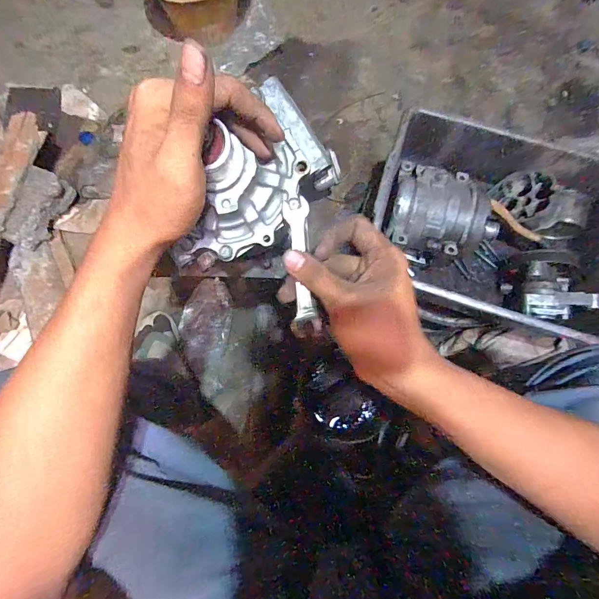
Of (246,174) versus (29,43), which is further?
(29,43)

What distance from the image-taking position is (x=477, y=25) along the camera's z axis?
94.4 cm

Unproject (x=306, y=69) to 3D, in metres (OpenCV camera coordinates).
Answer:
(0.015, -0.573, 0.922)

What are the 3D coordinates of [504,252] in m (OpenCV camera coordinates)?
(0.362, -0.083, 0.654)

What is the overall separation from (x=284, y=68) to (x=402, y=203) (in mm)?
565

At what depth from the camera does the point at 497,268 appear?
0.666 meters

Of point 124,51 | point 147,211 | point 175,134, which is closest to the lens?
point 175,134

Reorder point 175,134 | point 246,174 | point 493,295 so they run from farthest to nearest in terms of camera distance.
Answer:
1. point 493,295
2. point 246,174
3. point 175,134

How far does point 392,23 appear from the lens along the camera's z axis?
960 mm

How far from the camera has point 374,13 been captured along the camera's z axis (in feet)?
3.277

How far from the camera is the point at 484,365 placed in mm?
731

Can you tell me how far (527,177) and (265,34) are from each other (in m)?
0.689

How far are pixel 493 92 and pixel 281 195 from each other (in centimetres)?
101.9

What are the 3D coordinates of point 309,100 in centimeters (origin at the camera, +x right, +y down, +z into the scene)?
(2.3, -50.3, 93.4)

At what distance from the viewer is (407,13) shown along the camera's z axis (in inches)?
38.08

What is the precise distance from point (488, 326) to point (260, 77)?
2.560 ft

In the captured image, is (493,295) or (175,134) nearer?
(175,134)

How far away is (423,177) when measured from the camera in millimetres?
589

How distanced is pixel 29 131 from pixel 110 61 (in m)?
0.295

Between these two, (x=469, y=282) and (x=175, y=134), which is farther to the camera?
(x=469, y=282)

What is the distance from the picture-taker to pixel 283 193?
11.43 inches

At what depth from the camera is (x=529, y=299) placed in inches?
23.04

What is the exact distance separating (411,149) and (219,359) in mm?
542
